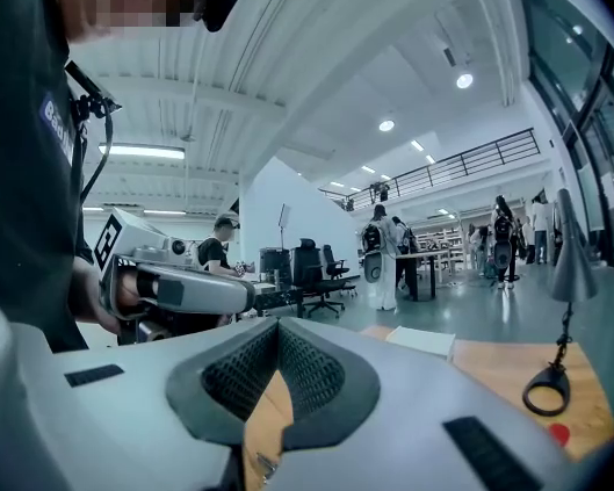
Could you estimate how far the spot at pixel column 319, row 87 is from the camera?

126 cm.

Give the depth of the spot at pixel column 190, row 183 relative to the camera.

318 cm.

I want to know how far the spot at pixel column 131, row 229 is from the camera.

12 cm.

